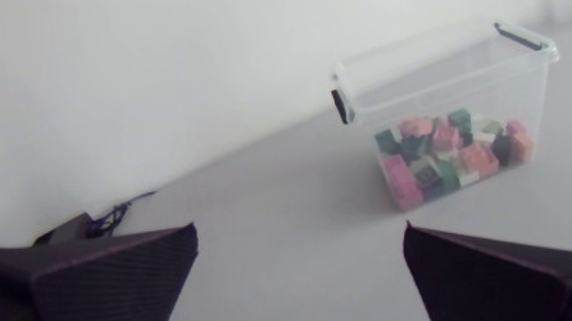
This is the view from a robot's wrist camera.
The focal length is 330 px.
What's the z-distance of the spot at pixel (51, 54) from the camera? Tell me briefly.
Around 0.572 m.
what is distance of the spot at pixel (359, 223) to the camera
Tell me briefly.
About 0.445 m from the camera.
The spot at pixel (367, 240) nearer to the lens than the spot at pixel (348, 138)? Reply YES or NO.
YES
When you look at this picture and think about how far things are from the camera, which would you say is nearer, the spot at pixel (387, 110) or the spot at pixel (115, 178)? Tell me briefly.
The spot at pixel (387, 110) is nearer.
dist the spot at pixel (115, 178) to the spot at pixel (359, 223)? Tell me briefly.
Close to 0.612 m.
how far between the spot at pixel (51, 54) and the spot at pixel (387, 110)
Tell me briefly.
About 0.706 m, straight-line.
I need to know: is the spot at pixel (293, 153) over 0.3 m from the camera? Reply YES or NO.
YES
What is the distance between the spot at pixel (367, 240) and the spot at pixel (348, 138), measured point to point? Tell me briefly.
Just about 0.262 m.
